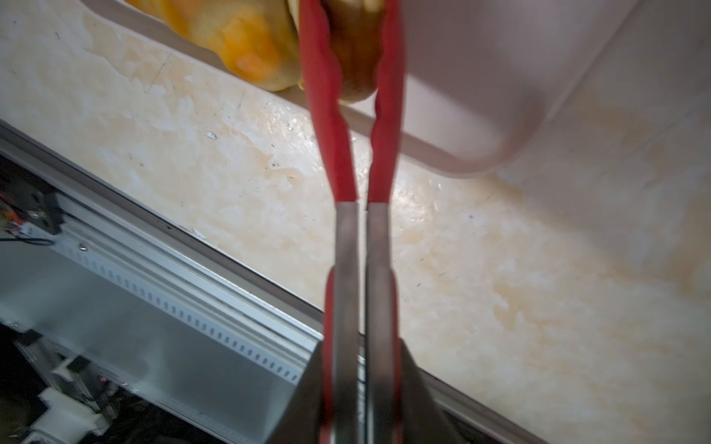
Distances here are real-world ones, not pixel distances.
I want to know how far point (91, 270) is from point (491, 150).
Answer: 18.5 in
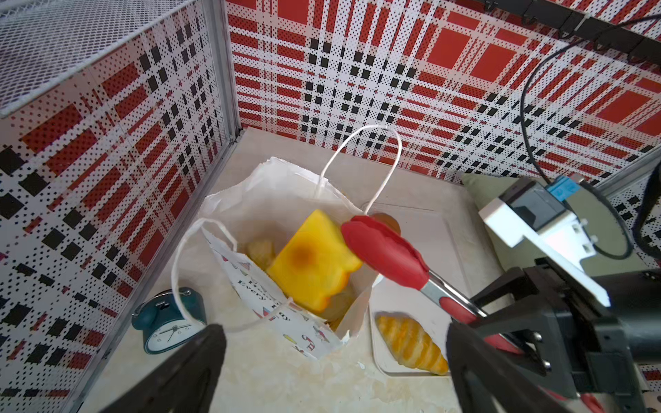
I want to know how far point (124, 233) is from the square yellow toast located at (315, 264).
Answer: 15.5 in
